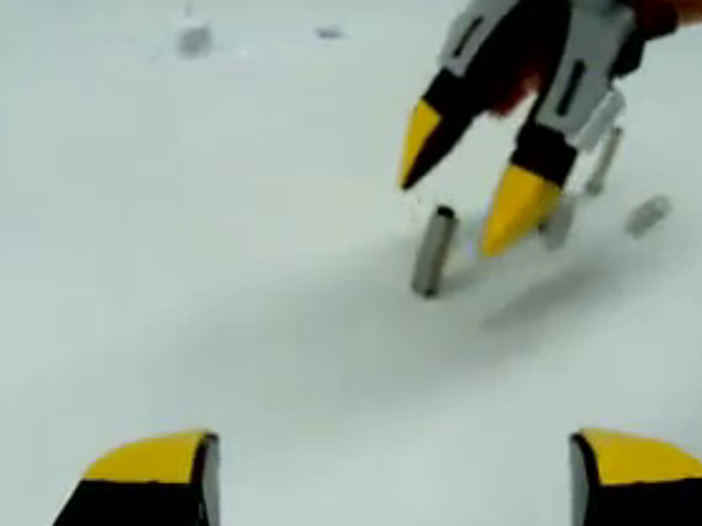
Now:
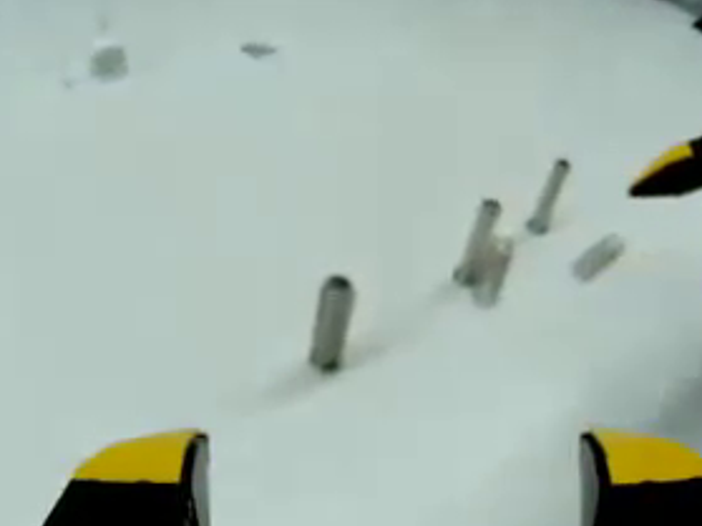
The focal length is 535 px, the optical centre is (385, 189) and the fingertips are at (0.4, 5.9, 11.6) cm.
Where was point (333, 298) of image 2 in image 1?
[439, 233]
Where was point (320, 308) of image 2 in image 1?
[423, 244]
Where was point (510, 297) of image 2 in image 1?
[570, 250]
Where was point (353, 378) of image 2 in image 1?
[443, 310]
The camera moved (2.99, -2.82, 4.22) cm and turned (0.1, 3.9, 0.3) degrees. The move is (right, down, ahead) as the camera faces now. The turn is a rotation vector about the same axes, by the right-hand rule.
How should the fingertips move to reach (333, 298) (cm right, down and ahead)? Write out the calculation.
In image 1: (439, 233)
Lens distortion: small
Corrected for the turn = (439, 233) rotated by (-0.1, -3.9, -0.3) degrees = (403, 234)
Shift in x = 403 - 333 = 70 px
Pixels from centre = 403 - 385 = 18 px
Depth = (focal length × move right - pixels from centre × move ahead) / shift = (535 × 2.99 - 18 × 4.22) / 70 = (1599.65 - 75.96) / 70 = 1523.69 / 70 = 21.8 cm
Right of the camera = (x - centre x) × depth / focal length = (333 - 385) × 21.8 / 535 = -2.1 cm
Down from the camera = (y - centre y) × depth / focal length = (298 - 189) × 21.8 / 535 = 4.4 cm
From the fingertips = (right, down, depth) - fingertips = (-2.1, 4.4, 21.8) - (0.4, 5.9, 11.6) = (-2.5, -1.5, 10.2) cm
Would the fingertips close on that exact spot? no
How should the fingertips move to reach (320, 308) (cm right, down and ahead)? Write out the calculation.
In image 1: (423, 244)
Lens distortion: small
Corrected for the turn = (423, 244) rotated by (-0.1, -3.9, -0.3) degrees = (387, 245)
Shift in x = 387 - 320 = 67 px
Pixels from centre = 387 - 385 = 2 px
Depth = (focal length × move right - pixels from centre × move ahead) / shift = (535 × 2.99 - 2 × 4.22) / 67 = (1599.65 - 8.44) / 67 = 1591.21 / 67 = 23.7 cm
Right of the camera = (x - centre x) × depth / focal length = (320 - 385) × 23.7 / 535 = -2.9 cm
Down from the camera = (y - centre y) × depth / focal length = (308 - 189) × 23.7 / 535 = 5.3 cm
From the fingertips = (right, down, depth) - fingertips = (-2.9, 5.3, 23.7) - (0.4, 5.9, 11.6) = (-3.3, -0.6, 12.1) cm
Would the fingertips close on that exact spot? no
